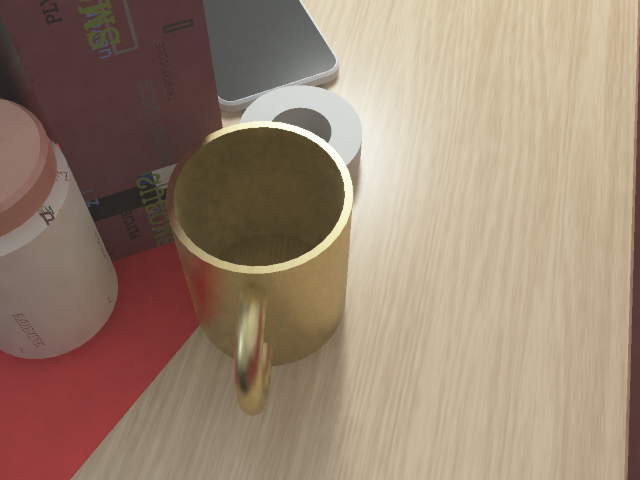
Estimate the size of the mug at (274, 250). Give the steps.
Actual size ≈ 10.6 cm
Opposite edges: (237, 124), (305, 356)
Size in pixels = √((305 - 237)² + (356 - 124)²) = 242 px
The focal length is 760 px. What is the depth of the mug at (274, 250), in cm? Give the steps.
Depth = focal length × actual size / size in pixels = 760 × 10.6 / 242 = 33.3 cm
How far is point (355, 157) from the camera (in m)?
0.38
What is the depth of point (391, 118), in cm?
41.5
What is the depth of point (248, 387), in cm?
26.8
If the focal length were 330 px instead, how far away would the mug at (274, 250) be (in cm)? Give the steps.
Depth = focal length × actual size / size in pixels = 330 × 10.6 / 242 = 14.5 cm
